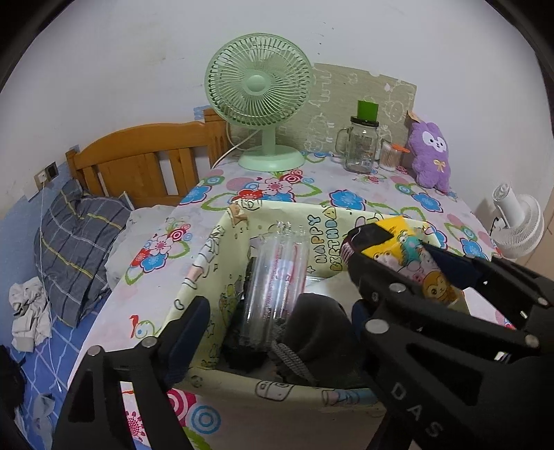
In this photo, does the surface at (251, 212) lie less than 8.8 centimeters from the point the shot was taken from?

no

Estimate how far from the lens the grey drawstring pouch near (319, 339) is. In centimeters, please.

about 11.2 centimeters

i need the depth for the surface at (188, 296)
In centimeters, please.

about 11.8 centimeters

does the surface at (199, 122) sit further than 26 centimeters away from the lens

yes

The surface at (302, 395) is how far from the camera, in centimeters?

about 7.4 centimeters

